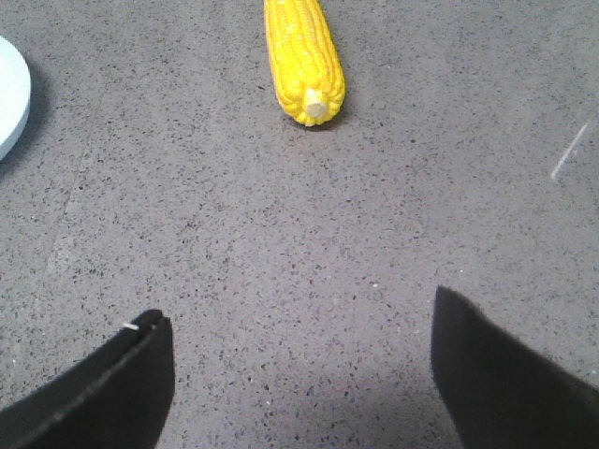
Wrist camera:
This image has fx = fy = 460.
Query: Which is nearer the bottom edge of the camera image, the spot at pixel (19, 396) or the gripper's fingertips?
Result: The spot at pixel (19, 396) is nearer the bottom of the camera image than the gripper's fingertips.
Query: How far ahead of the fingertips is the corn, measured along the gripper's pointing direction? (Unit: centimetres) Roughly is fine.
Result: 23 cm ahead.
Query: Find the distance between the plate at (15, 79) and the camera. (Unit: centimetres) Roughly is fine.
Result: Roughly 35 cm.
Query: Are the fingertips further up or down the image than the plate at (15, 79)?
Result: In the image, the fingertips appear further down.
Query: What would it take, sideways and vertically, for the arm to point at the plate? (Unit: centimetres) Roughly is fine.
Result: The move is 22 cm to the left and 4 cm up.
